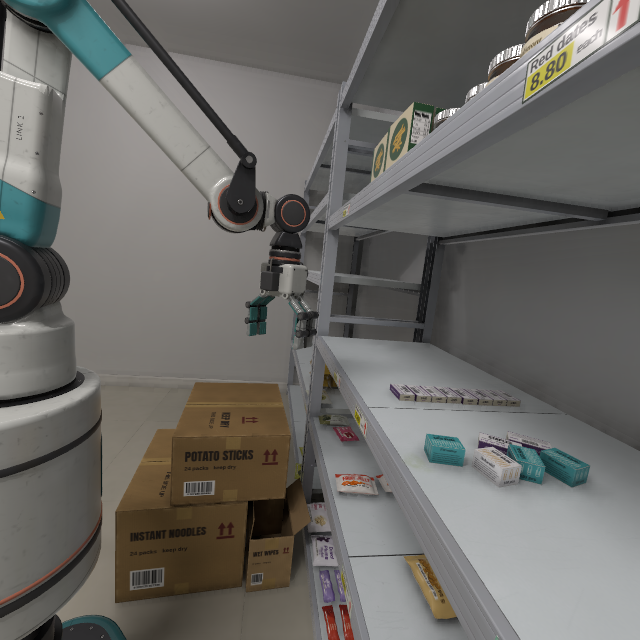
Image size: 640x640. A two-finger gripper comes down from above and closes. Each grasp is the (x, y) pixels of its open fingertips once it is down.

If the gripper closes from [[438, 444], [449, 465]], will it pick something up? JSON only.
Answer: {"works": true}

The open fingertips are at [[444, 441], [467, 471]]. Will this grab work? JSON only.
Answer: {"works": true}

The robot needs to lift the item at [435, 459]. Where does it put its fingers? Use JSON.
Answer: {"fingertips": [[425, 460], [466, 455]]}

